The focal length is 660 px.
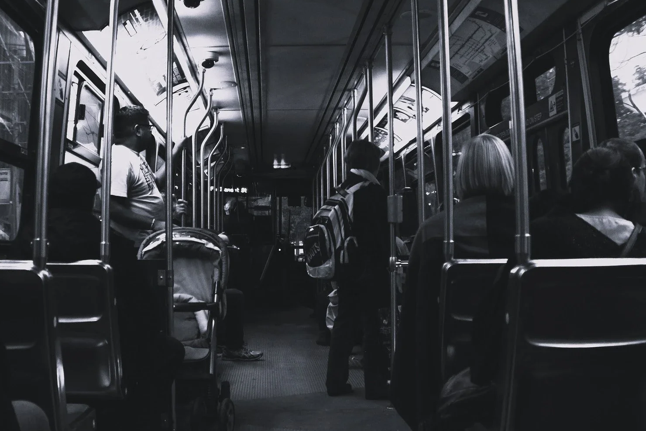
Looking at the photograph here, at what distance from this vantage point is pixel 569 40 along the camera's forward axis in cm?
385

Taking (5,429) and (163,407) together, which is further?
(163,407)

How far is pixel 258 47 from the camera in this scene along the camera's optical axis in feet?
18.2

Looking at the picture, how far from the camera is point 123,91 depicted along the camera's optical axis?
521 cm

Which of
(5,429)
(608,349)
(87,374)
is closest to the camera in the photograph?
(5,429)

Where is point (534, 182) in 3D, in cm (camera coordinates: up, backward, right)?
(21, -440, 137)

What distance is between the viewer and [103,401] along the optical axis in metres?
2.86

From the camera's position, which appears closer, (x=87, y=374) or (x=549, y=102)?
(x=87, y=374)

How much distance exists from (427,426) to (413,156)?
17.4 ft

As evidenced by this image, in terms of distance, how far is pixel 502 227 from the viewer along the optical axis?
8.52ft

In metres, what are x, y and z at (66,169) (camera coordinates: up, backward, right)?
(0.19, -2.76, -1.08)

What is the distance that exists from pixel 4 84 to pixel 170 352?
1.46 metres

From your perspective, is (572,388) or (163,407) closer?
(572,388)

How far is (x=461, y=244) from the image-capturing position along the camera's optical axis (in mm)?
2650

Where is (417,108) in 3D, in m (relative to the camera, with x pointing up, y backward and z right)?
(0.47, -2.96, 0.41)

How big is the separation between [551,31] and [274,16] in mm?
1959

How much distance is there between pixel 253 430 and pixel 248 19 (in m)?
2.98

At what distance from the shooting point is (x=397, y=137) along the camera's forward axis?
8.25 m

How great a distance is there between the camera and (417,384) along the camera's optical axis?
2.45 meters

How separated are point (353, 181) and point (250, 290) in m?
6.25

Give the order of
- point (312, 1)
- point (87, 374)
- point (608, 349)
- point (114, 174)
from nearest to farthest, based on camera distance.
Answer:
point (608, 349) → point (87, 374) → point (114, 174) → point (312, 1)

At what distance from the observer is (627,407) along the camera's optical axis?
174 cm

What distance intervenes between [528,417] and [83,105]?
3483 millimetres
